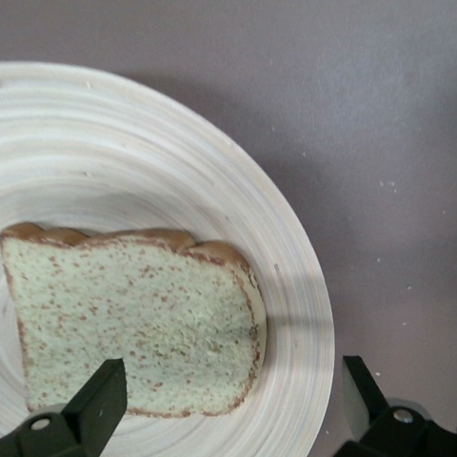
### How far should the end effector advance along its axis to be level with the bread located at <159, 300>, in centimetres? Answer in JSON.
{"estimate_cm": 3.7}

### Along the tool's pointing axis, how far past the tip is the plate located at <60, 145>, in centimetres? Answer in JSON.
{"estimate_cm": 3.6}

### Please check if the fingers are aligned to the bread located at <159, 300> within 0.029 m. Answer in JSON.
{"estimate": false}

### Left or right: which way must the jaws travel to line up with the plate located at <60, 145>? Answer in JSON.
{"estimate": "left"}

